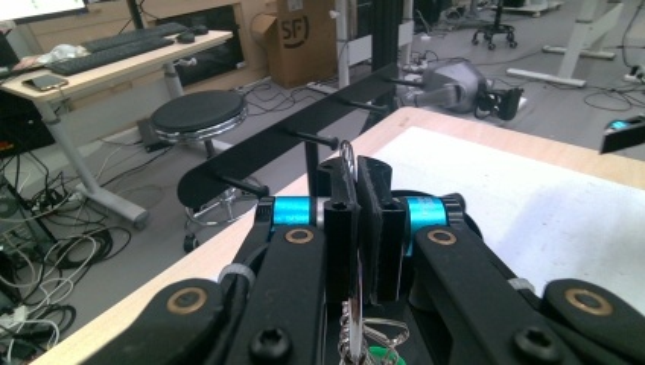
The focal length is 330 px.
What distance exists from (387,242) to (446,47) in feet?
11.46

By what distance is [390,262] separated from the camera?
8.2cm

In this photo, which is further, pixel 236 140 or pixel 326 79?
pixel 326 79

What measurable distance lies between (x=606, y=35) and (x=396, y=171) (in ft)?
10.42

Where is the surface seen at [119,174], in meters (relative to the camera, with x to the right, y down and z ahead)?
(-1.095, -0.045, 1.768)

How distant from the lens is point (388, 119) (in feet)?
2.25

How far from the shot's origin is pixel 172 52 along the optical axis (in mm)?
1271

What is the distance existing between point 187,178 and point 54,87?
1.13 m

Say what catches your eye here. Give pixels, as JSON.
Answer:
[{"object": "metal key ring", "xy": [347, 157]}]

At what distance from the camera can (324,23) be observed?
2.45 metres

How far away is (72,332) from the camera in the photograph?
3.360 feet

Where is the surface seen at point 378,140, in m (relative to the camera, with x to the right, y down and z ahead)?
(0.100, -0.076, 0.600)

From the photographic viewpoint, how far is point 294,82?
2.59 m

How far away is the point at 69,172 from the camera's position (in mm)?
1794

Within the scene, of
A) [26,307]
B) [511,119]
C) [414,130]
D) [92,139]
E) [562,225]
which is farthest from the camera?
[511,119]

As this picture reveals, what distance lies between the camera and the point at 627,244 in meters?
0.36

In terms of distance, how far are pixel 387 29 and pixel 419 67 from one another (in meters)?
1.41

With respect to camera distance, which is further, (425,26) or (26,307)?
(425,26)
